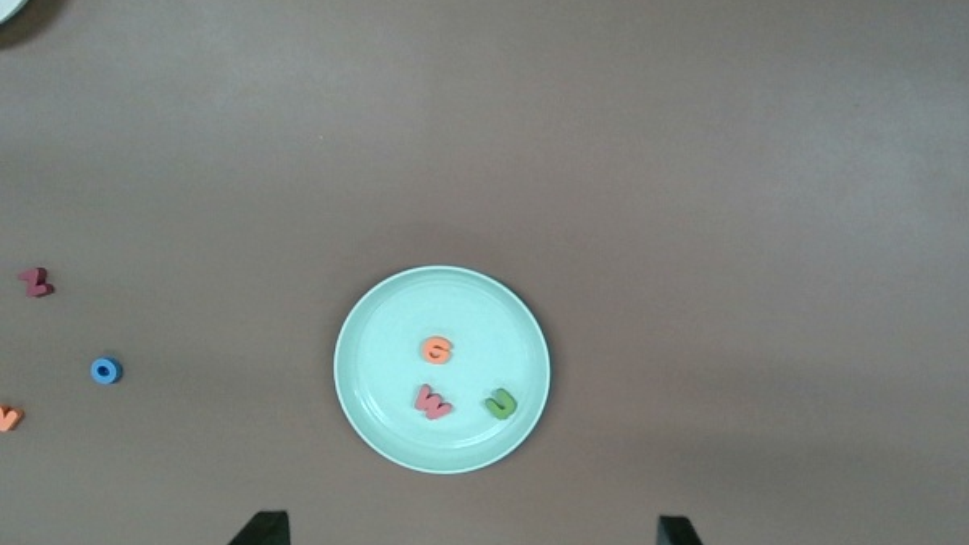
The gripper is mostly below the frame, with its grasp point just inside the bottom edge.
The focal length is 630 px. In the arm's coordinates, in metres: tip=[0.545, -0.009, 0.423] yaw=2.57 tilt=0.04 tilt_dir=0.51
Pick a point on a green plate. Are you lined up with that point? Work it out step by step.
Green plate: at (379, 336)
Where the gripper would land: (512, 300)
Error right in the picture ~ -0.126 m
Error up in the picture ~ -0.036 m
Picture right, in the arm's axes = (cos(yaw), sin(yaw)) = (cos(2.57), sin(2.57)) = (-0.841, 0.541)
Picture up, in the arm's axes = (-sin(yaw), cos(yaw)) = (-0.541, -0.841)
Move = error right * picture right + error up * picture up = -0.126 * (-0.841, 0.541) + (-0.036) * (-0.541, -0.841) = (0.125, -0.038) m
New position = tip + move = (0.545, -0.009) + (0.125, -0.038) = (0.670, -0.047) m
Distance to move = sqrt(0.125**2 + (-0.038)**2) = 0.131 m
Lined up (within 0.02 m)? 0.131 >= 0.02, so no
